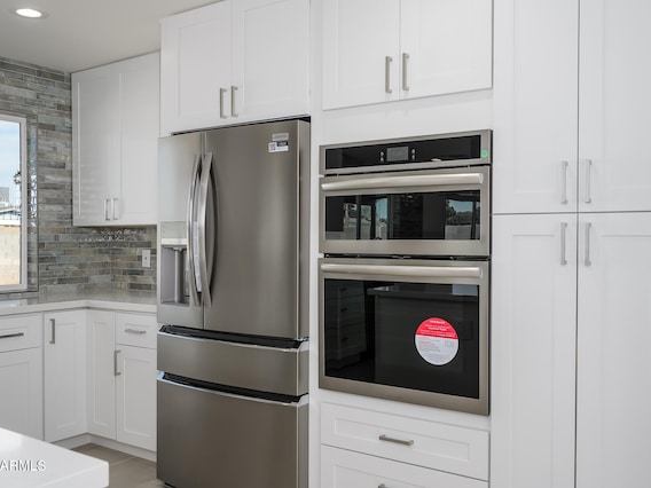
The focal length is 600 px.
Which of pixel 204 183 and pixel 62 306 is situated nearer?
pixel 204 183

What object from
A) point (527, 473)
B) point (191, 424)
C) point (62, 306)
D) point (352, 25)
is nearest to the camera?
point (527, 473)

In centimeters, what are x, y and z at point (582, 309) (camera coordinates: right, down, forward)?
(85, 22, 196)

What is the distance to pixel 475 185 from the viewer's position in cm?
212

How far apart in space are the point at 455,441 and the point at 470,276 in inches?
24.1

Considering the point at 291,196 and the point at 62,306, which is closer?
the point at 291,196

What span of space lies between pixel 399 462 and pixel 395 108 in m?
1.38

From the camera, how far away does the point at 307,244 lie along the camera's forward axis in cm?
257

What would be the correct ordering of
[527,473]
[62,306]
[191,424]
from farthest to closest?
1. [62,306]
2. [191,424]
3. [527,473]

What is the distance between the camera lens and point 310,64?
2.58 m

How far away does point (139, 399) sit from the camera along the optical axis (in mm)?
3464

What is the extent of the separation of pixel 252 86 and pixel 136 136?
135cm

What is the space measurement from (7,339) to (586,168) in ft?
10.1

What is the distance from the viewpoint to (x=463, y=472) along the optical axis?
2.17 metres

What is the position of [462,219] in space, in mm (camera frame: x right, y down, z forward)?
(496, -89, 2164)

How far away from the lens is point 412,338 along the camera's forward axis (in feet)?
7.45

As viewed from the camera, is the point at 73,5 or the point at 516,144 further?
the point at 73,5

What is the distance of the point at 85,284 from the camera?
172 inches

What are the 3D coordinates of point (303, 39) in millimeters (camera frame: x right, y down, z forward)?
(-96, -884, 2587)

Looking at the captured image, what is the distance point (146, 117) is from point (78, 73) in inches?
33.7

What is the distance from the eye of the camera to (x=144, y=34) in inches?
135

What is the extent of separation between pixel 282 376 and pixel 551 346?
3.71 ft

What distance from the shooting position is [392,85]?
7.65ft
